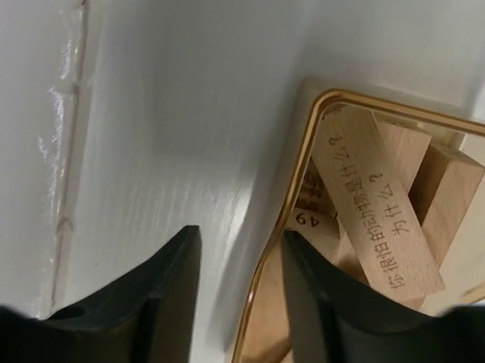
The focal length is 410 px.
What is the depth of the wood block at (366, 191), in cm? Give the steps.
Physical size ~ 7.5 cm
Edges: (332, 113), (412, 298)
Size in pixels = sqrt((412 - 332)**2 + (298 - 113)**2) = 202 px
Distance from the camera = focal length * physical size / size in pixels = 410 * 7.5 / 202 = 15.2 cm
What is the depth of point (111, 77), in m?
0.163
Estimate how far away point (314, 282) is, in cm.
9.4
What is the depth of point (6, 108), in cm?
16.5
